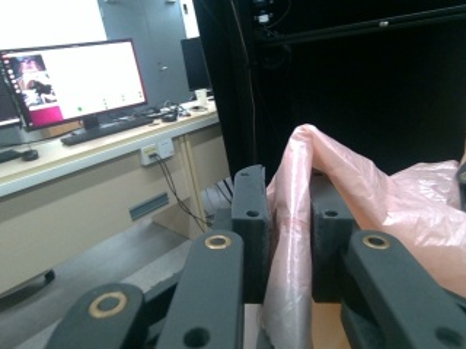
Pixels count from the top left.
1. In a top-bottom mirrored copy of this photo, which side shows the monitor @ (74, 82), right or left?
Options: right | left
left
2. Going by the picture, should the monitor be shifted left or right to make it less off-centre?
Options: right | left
right
